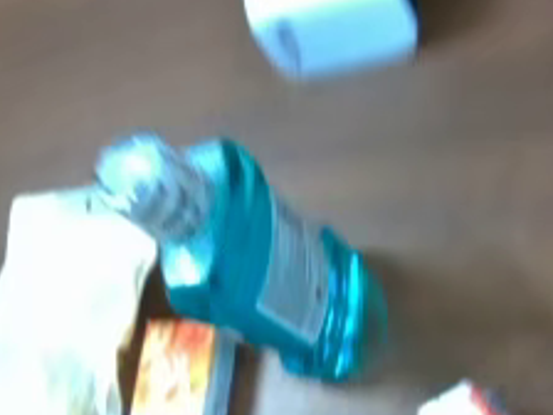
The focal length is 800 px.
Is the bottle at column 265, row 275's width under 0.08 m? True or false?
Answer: true
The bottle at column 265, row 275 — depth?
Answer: 32.8 cm
